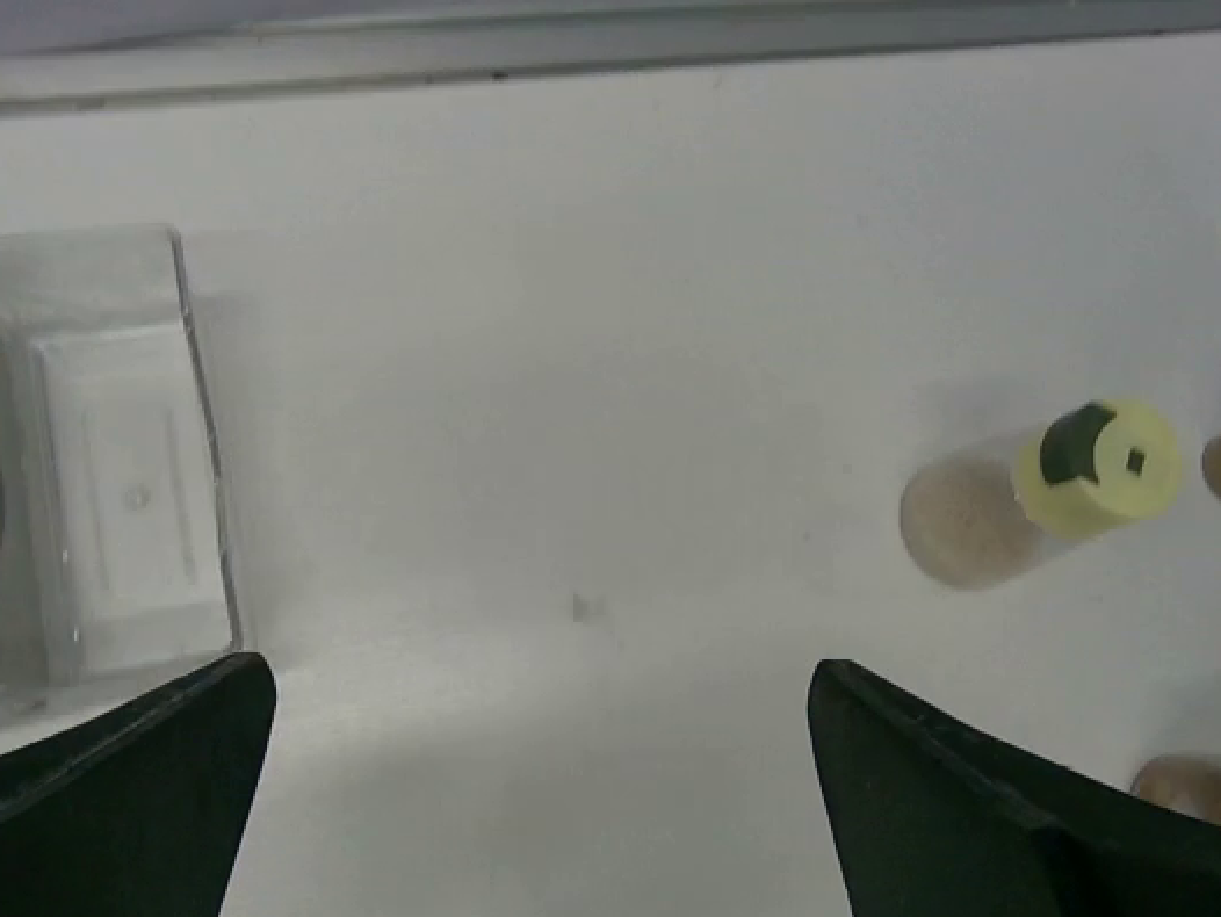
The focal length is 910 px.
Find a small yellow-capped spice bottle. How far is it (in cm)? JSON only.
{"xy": [1106, 458], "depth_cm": 32.3}
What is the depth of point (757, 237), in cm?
43.6
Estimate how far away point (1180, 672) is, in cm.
43.1
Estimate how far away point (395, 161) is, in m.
0.413
